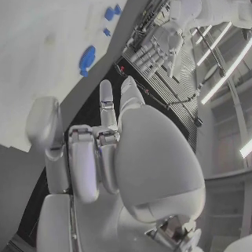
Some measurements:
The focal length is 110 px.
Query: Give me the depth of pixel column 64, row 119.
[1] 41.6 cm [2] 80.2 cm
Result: 1
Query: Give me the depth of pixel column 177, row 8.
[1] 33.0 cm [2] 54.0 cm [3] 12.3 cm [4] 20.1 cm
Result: 4
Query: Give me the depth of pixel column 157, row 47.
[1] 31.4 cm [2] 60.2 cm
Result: 1
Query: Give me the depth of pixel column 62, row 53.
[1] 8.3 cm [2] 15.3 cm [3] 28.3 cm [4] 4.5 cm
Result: 2
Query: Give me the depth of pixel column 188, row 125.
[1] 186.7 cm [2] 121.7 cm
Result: 1
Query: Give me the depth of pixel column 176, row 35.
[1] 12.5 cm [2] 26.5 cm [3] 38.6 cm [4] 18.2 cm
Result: 2
